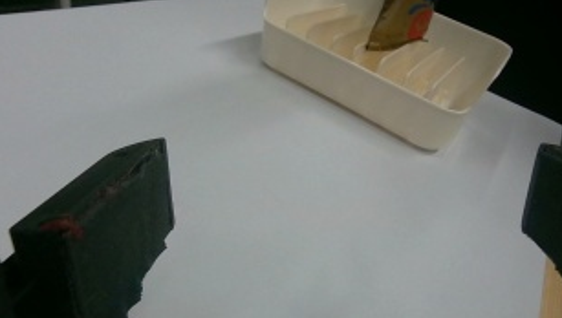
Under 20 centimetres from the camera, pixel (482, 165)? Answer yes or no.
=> no
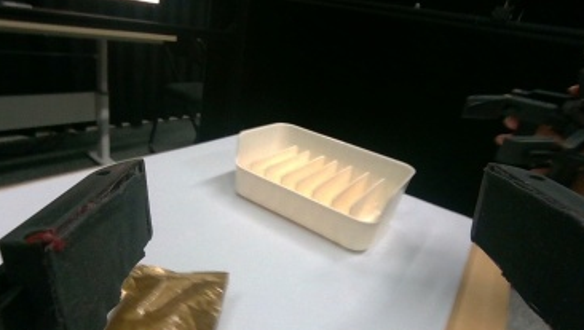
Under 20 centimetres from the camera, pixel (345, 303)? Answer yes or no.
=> no
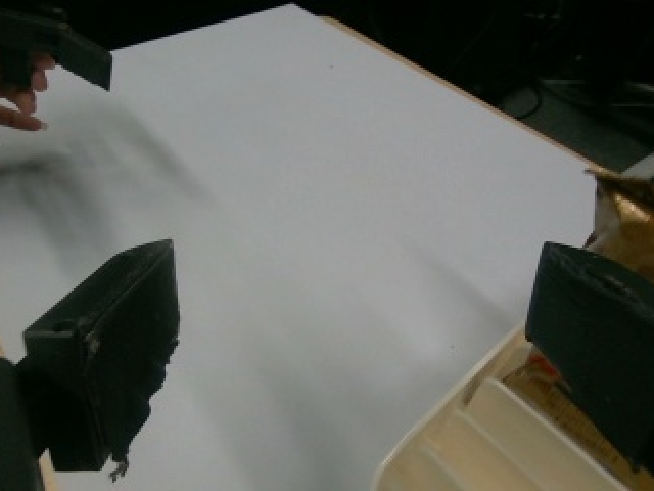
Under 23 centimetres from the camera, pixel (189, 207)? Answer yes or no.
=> no
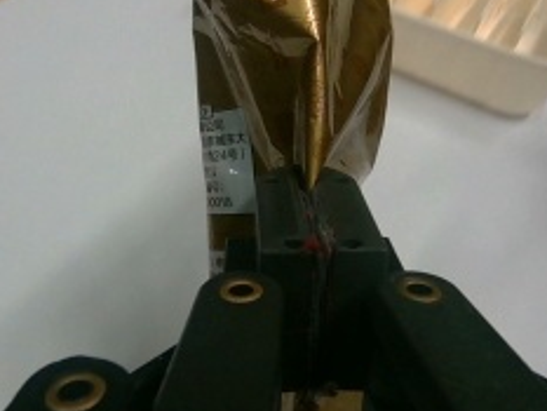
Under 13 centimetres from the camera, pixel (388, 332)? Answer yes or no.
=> yes
